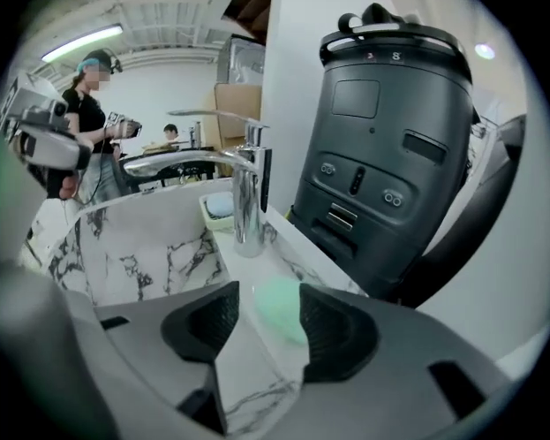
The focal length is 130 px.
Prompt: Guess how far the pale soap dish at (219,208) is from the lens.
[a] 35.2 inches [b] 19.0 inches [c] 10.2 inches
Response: [c] 10.2 inches

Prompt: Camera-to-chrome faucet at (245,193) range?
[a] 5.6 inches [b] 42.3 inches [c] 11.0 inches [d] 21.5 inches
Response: [a] 5.6 inches

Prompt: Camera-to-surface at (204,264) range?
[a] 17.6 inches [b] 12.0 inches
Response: [b] 12.0 inches

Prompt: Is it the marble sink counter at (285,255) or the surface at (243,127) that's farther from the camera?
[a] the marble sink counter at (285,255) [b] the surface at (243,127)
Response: [b] the surface at (243,127)

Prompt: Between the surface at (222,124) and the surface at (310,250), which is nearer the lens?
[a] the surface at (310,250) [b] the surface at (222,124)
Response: [a] the surface at (310,250)

